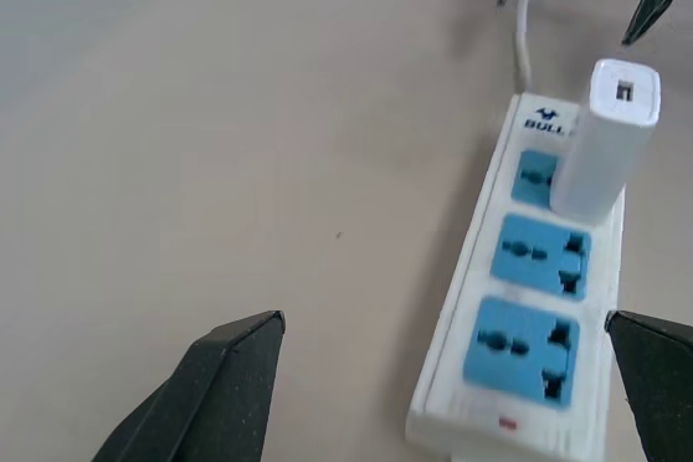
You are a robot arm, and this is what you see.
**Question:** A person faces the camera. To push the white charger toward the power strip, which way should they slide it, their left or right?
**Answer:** right

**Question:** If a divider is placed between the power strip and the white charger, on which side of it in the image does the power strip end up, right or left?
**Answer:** left

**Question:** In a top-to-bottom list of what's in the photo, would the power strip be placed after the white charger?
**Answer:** yes

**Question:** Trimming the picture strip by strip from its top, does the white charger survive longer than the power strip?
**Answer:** no

